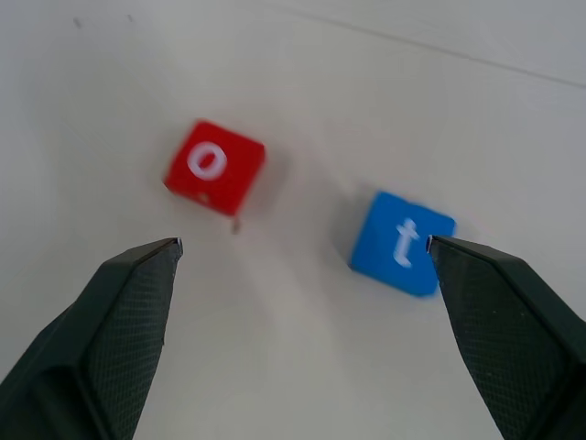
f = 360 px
more remote of pixel (316, 174) and pixel (566, 314):
pixel (316, 174)
est. distance pixel (394, 173) to pixel (231, 236):
8.2cm
additional distance pixel (226, 210) beyond pixel (460, 286):
6.5cm
